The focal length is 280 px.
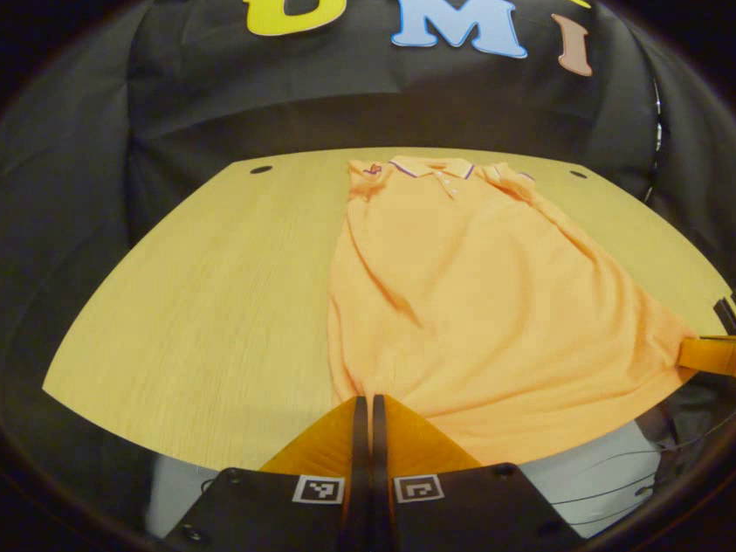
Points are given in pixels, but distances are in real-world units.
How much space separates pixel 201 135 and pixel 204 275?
72.0 cm

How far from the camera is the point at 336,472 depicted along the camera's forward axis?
0.236ft

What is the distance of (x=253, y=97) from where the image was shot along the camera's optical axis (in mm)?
602

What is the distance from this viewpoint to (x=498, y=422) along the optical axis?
0.147 metres

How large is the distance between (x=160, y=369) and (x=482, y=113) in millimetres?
916

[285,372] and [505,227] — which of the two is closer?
[285,372]

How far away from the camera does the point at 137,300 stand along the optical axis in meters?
0.259

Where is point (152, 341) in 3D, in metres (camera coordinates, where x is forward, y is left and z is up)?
(0.209, 0.214, -0.073)

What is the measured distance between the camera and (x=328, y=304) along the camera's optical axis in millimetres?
249

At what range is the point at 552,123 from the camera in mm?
598

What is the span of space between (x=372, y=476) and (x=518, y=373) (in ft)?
0.505

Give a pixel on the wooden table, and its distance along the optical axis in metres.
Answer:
(202, 307), 0.250 metres

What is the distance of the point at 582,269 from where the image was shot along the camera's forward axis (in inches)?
10.35

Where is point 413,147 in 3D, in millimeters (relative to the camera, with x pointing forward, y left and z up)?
(723, -131, 423)

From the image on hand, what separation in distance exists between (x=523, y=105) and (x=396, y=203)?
62.4 centimetres

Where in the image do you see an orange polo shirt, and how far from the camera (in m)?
(482, 307), 0.235 m

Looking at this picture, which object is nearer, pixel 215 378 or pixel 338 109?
pixel 215 378

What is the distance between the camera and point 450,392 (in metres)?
0.170

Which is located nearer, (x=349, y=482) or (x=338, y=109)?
(x=349, y=482)
